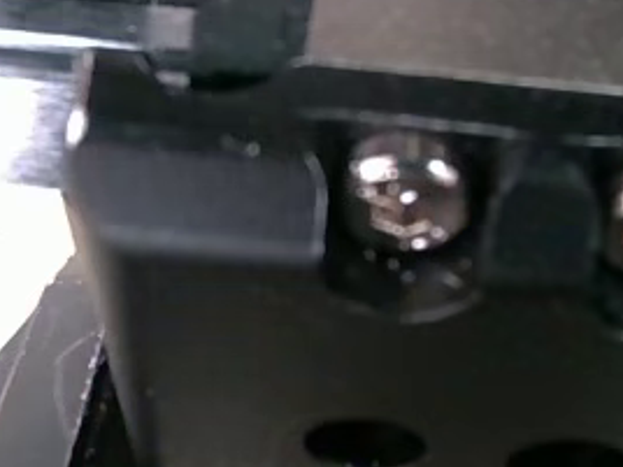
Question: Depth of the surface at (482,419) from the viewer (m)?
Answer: Looks like 0.051m.

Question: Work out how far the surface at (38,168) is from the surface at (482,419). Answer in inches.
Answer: 1.1in or so.

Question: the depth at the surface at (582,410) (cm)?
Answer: Close to 5.1cm.

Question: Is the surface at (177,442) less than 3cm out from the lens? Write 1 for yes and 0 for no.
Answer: 0

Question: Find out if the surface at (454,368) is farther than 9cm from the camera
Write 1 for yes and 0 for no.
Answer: 0

